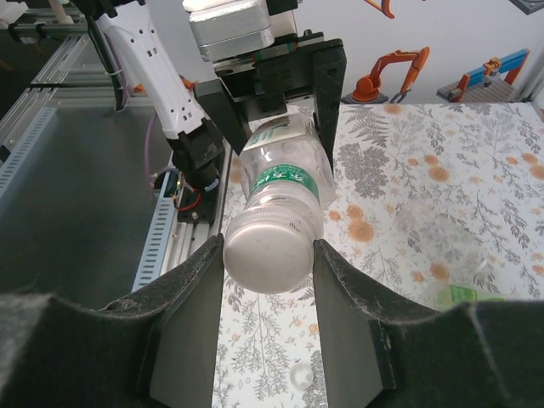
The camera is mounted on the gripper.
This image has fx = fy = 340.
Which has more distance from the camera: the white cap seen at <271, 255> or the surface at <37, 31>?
surface at <37, 31>
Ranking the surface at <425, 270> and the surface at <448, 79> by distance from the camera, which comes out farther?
surface at <448, 79>
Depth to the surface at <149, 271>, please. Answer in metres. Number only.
0.57
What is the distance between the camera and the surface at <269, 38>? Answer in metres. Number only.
0.18
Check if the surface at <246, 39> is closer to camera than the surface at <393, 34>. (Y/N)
Y
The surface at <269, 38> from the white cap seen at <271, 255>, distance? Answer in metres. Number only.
0.12
